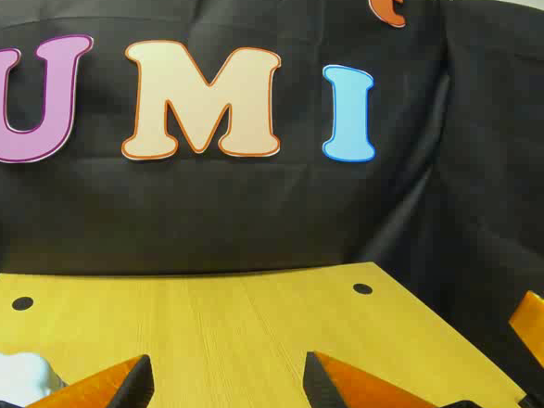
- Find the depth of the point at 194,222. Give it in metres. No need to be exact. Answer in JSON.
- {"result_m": 0.70}
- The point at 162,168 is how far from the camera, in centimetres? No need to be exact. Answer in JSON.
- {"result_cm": 63}
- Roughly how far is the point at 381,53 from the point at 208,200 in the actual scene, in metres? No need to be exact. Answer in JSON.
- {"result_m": 0.67}
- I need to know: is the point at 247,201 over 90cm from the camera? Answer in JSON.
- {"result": false}
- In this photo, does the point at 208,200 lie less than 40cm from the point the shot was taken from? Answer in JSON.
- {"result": false}
